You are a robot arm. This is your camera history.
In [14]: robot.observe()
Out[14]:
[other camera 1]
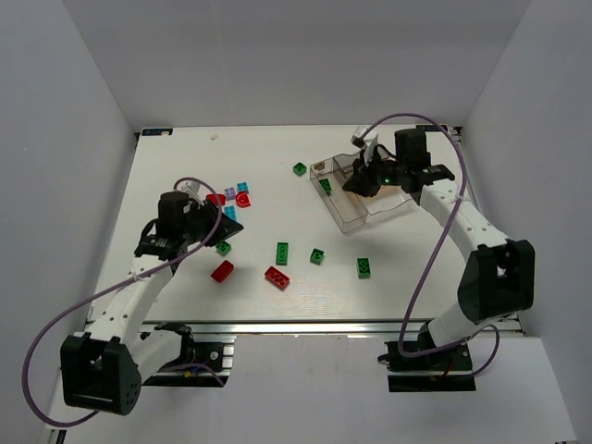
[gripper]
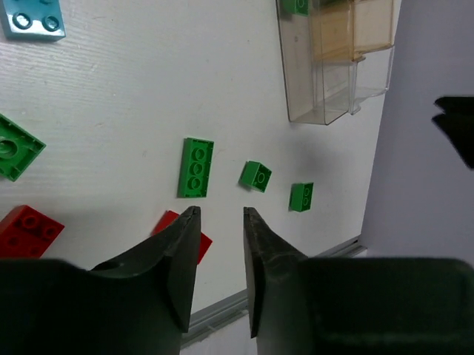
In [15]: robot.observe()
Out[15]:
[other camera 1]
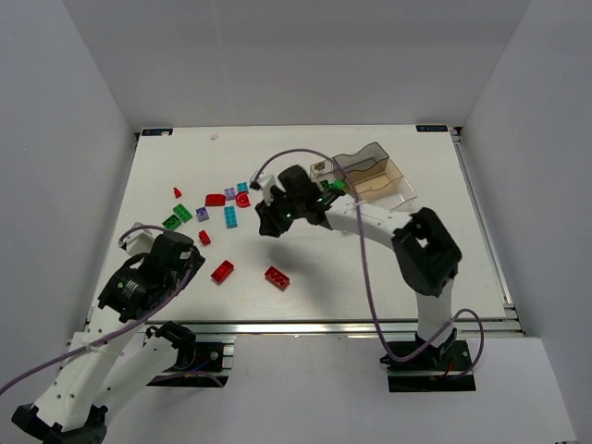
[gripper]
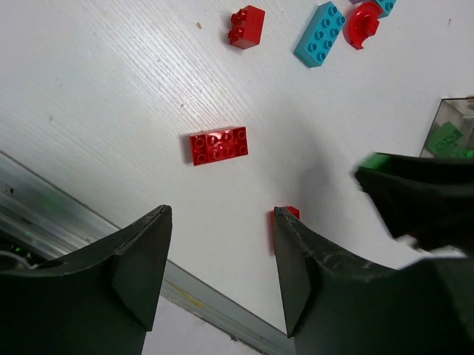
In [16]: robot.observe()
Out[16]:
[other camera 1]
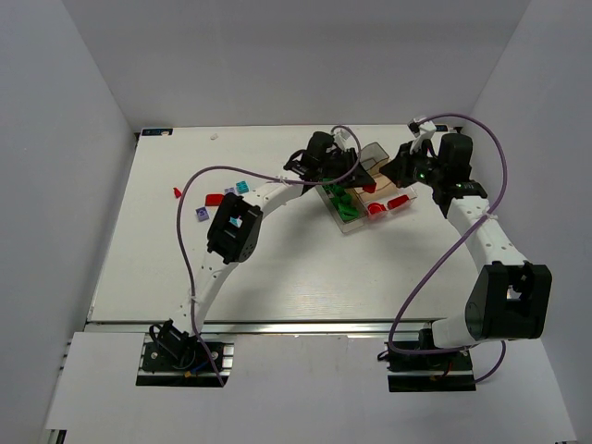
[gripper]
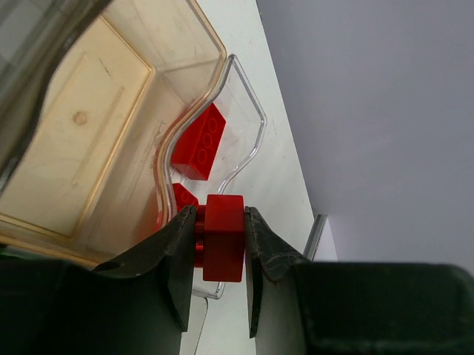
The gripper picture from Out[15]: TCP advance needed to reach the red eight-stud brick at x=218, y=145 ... 140 millimetres
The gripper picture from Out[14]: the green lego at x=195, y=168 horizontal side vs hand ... left
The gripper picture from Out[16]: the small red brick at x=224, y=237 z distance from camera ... 128 millimetres
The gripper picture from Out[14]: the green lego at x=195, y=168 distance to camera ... 318 millimetres
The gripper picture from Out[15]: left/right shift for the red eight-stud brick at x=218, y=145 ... left by 10 millimetres
